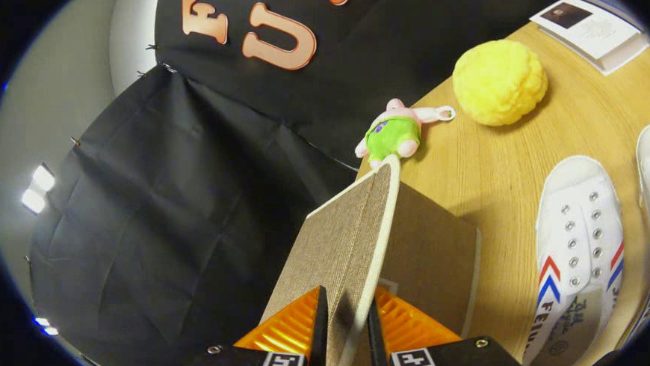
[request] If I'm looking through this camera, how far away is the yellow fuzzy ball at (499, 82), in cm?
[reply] About 22.8 centimeters from the camera.
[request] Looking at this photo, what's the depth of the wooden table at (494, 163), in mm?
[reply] Around 294 millimeters.
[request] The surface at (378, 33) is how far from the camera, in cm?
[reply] The surface at (378, 33) sits about 58.9 centimeters away.
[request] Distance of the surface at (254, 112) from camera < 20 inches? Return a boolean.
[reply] False
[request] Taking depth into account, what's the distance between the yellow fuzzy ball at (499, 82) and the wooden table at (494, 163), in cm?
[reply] Roughly 13.5 centimeters in a straight line.
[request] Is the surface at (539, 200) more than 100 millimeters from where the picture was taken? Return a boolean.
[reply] True
